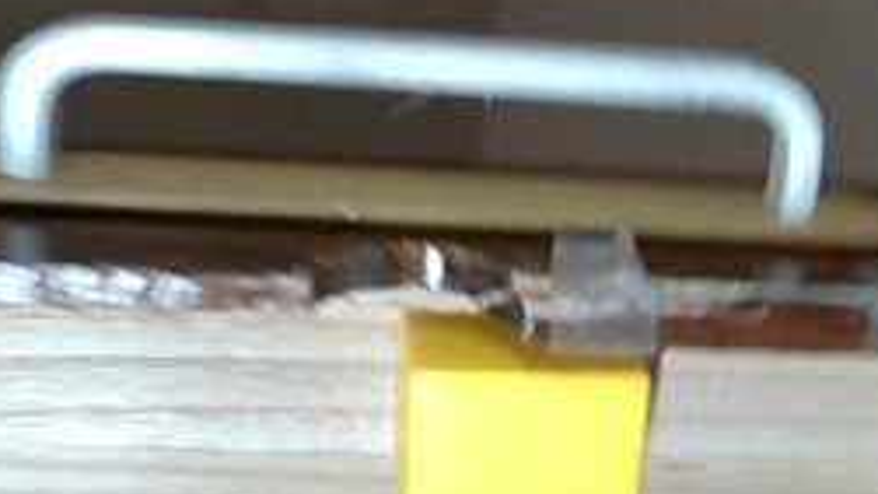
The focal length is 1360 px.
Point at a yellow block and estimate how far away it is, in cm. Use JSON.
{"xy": [519, 453], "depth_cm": 28.4}
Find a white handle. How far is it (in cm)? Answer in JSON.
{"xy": [404, 71], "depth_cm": 27.8}
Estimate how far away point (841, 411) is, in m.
0.346
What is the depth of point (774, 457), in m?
0.349
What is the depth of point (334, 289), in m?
0.261
